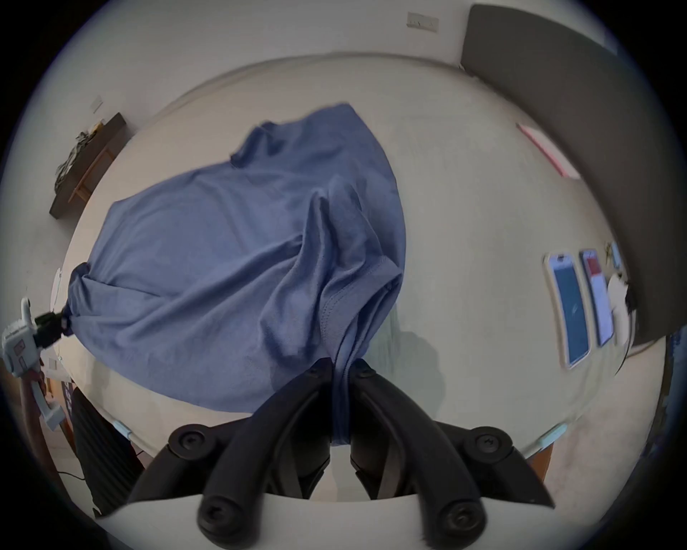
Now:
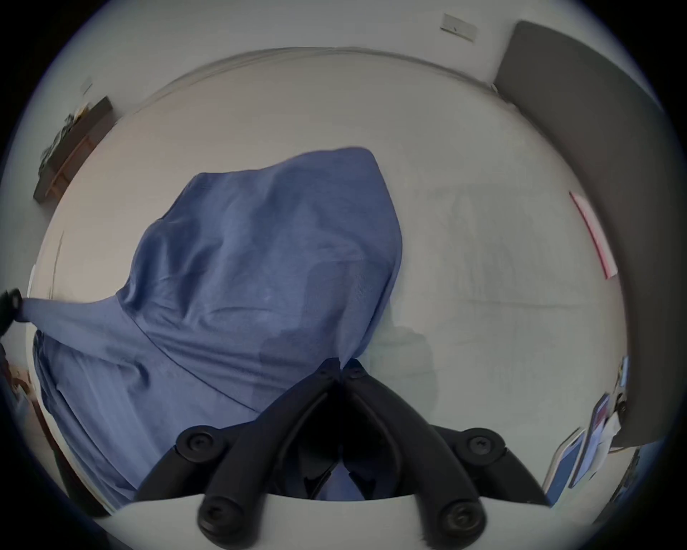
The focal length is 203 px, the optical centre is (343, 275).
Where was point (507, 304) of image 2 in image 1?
[437, 150]
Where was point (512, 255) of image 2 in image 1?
[440, 135]
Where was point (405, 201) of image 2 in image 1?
[371, 120]
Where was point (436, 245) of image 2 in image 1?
[388, 131]
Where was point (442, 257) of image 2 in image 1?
[391, 135]
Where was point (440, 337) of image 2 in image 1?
[394, 157]
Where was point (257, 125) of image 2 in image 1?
[286, 104]
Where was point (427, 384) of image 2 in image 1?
[391, 171]
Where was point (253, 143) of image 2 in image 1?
[287, 110]
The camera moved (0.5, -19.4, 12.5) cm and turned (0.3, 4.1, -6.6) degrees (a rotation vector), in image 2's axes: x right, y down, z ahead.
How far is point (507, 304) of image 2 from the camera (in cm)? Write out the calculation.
In image 1: (437, 150)
Lens distortion: too large to triangulate
Depth: about 13.4 cm
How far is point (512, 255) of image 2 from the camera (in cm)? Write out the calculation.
In image 1: (440, 135)
Lens distortion: too large to triangulate
Depth: about 15.1 cm
